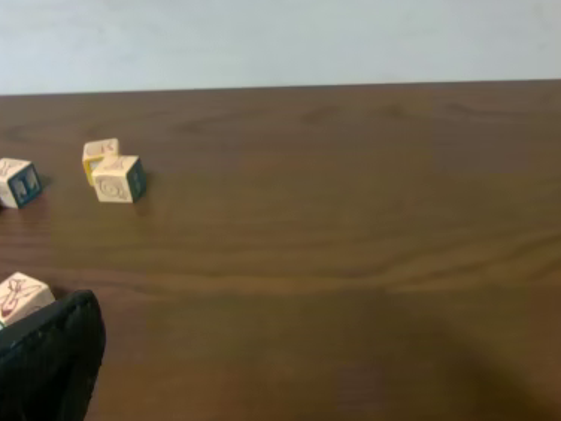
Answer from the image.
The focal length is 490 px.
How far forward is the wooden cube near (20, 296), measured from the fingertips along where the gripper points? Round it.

15 centimeters.

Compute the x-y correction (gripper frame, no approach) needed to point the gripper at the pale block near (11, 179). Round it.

Left by 26 centimeters, then down by 11 centimeters.

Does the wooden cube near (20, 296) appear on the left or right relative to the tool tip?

Left.

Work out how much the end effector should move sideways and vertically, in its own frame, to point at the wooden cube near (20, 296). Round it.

Left by 18 centimeters, then down by 12 centimeters.

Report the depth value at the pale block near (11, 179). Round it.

39 centimeters.

